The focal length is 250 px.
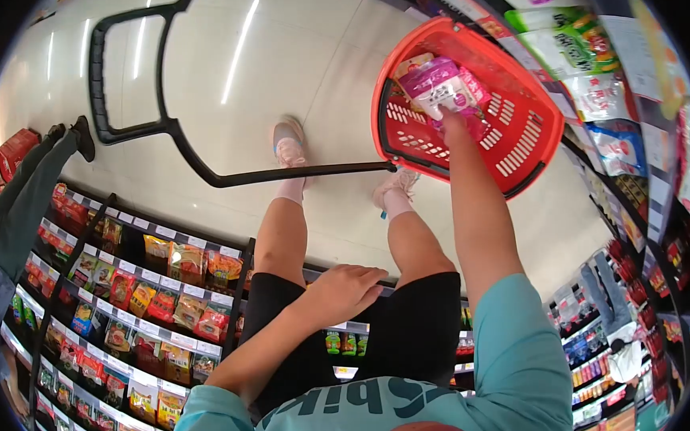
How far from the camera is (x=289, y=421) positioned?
7.13 inches

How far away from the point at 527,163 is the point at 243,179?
0.663 m

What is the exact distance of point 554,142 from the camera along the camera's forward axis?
0.421 m

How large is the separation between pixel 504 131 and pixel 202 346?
4.184ft

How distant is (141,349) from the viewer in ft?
2.020

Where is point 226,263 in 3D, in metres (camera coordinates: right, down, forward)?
(-0.565, 0.224, 1.054)

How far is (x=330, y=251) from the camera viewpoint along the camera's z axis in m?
1.280

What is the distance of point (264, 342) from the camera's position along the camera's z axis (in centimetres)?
31.1

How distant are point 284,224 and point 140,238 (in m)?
0.945

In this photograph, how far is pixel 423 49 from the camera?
0.534 metres

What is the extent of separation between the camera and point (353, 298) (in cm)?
34.1

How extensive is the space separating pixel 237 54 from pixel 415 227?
329.3cm

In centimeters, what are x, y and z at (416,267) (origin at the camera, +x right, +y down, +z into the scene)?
(16.3, 11.8, 53.5)

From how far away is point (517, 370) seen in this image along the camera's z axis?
0.160 meters

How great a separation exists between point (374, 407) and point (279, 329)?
17.6 centimetres

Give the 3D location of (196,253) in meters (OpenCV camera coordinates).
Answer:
(-0.696, 0.169, 0.980)

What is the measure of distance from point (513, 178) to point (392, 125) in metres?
0.360

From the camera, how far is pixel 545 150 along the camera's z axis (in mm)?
449
